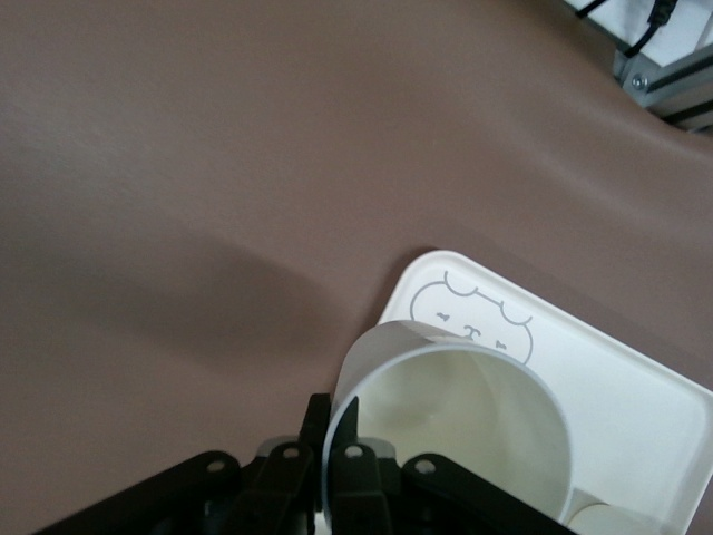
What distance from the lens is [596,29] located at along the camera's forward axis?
0.327 meters

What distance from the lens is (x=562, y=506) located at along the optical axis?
0.457 ft

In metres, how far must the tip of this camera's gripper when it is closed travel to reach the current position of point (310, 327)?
0.137

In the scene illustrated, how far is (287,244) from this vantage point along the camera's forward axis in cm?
29.2

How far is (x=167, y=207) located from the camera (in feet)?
0.912

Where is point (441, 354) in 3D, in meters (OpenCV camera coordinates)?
(0.039, 0.040, 0.209)

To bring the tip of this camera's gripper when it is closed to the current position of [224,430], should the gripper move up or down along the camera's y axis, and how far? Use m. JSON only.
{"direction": "down", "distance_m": 0.044}

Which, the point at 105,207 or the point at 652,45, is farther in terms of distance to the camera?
the point at 652,45

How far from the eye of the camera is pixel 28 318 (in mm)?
266

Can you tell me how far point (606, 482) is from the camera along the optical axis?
33.9 centimetres

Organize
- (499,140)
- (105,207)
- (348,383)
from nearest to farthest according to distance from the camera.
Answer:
(348,383), (105,207), (499,140)

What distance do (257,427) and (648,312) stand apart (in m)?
0.316

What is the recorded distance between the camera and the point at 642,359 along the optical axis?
1.095ft

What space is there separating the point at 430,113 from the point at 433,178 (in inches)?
1.83

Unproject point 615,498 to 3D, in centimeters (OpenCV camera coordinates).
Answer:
(20.4, 18.1, 34.1)

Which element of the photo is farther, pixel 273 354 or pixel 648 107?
pixel 648 107

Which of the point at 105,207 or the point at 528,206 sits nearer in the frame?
the point at 105,207

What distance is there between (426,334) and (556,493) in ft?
0.222

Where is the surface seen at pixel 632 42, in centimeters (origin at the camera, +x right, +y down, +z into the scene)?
(21.1, -17.8, 33.2)

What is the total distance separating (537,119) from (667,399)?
0.247 m

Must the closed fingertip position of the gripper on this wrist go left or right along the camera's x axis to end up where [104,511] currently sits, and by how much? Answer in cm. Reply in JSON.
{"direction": "left", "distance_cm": 4.5}

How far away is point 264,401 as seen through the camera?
0.294m

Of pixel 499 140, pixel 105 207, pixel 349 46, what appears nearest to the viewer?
pixel 105 207

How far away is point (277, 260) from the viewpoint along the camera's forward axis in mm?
292

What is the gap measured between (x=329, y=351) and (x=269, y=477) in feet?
0.644

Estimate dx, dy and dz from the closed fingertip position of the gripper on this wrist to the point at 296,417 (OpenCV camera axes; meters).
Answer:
(-0.033, 0.038, 0.134)

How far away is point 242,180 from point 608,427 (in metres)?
0.334
